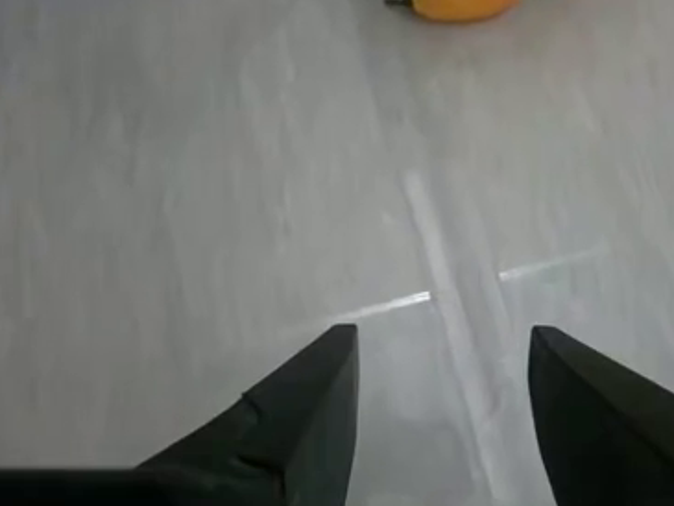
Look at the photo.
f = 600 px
Question: In this picture, how far from the camera is the spot at pixel (257, 233), in millimetres?
Answer: 249 mm

Question: The spot at pixel (344, 156) is less than 500 mm from camera, true?
Answer: yes

Question: distance from the spot at pixel (174, 215) to the spot at pixel (113, 348), in millimetres?
Answer: 57 mm

